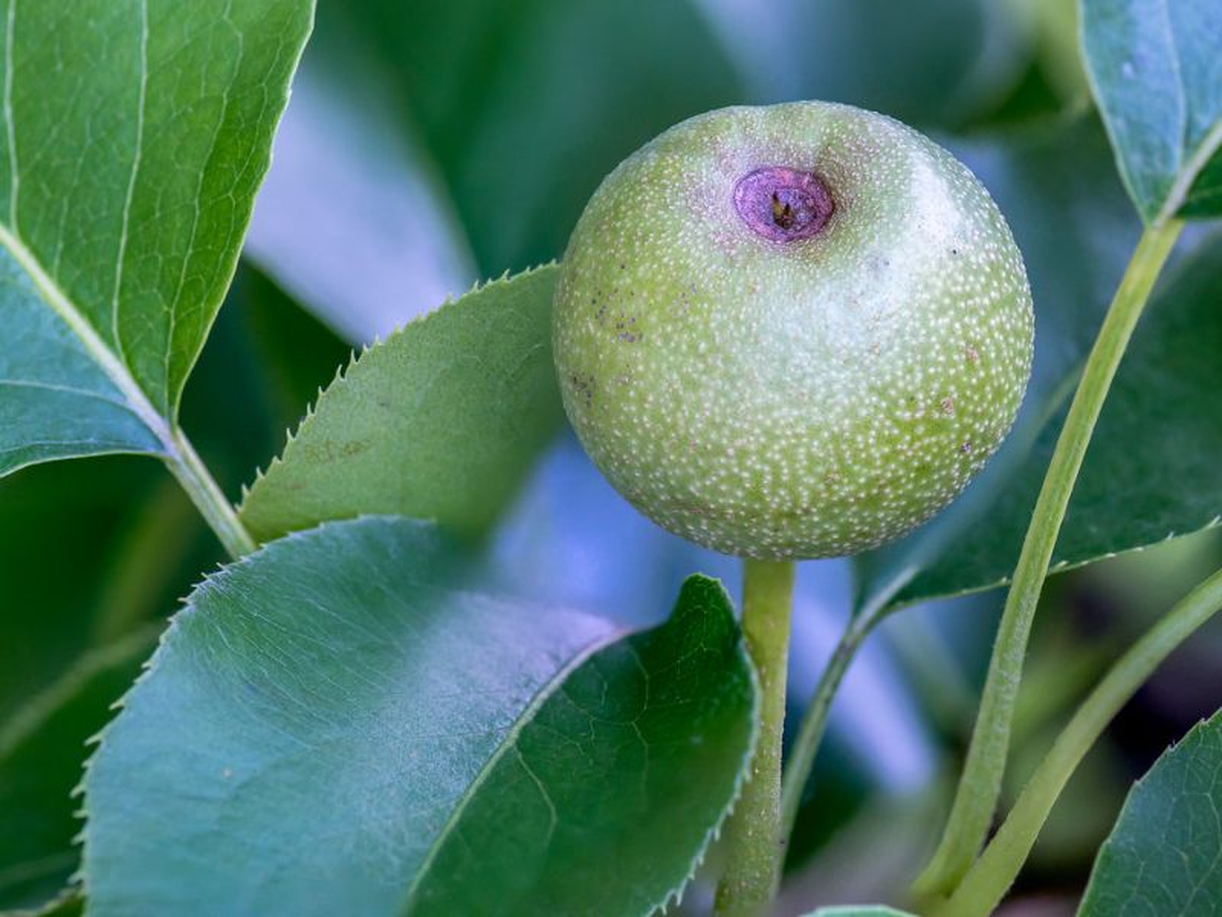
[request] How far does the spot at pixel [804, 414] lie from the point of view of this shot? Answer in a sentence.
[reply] From where the picture was taken, the spot at pixel [804, 414] is about 0.131 meters away.
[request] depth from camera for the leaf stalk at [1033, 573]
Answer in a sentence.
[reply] In camera coordinates, the leaf stalk at [1033, 573] has a depth of 0.140 meters.
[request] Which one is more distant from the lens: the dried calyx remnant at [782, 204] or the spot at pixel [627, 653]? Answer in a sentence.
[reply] Of the pair the dried calyx remnant at [782, 204] and the spot at pixel [627, 653], the one farther out is the spot at pixel [627, 653].
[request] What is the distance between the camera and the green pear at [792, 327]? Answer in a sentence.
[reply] The green pear at [792, 327] has a depth from the camera of 0.130 meters.
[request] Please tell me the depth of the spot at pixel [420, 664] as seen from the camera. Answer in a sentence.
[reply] The spot at pixel [420, 664] appears at a camera distance of 0.147 meters.
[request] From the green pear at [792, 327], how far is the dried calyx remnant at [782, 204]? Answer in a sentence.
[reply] Measured point to point, the green pear at [792, 327] and the dried calyx remnant at [782, 204] are 0.010 meters apart.
